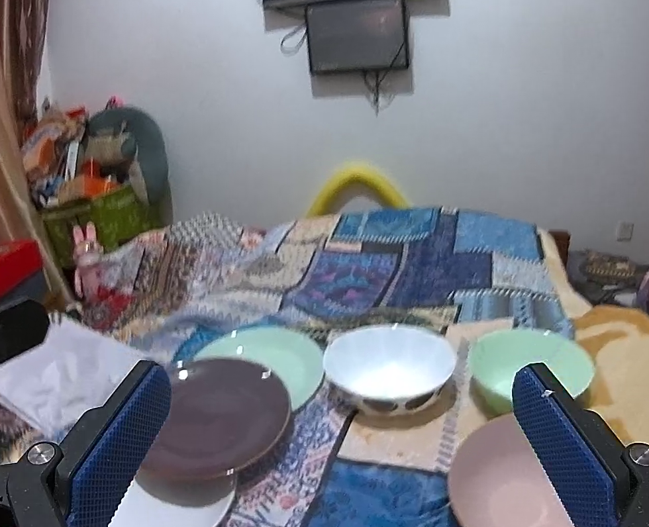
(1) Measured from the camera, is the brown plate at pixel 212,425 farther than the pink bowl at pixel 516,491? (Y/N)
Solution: Y
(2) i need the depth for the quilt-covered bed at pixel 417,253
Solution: Approx. 87.9cm
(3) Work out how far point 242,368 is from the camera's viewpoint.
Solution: Approx. 47.3cm
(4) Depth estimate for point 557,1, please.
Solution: Approx. 120.4cm
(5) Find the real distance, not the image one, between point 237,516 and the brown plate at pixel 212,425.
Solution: Approx. 11.9cm
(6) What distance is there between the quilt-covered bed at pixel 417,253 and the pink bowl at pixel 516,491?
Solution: Approx. 62.8cm
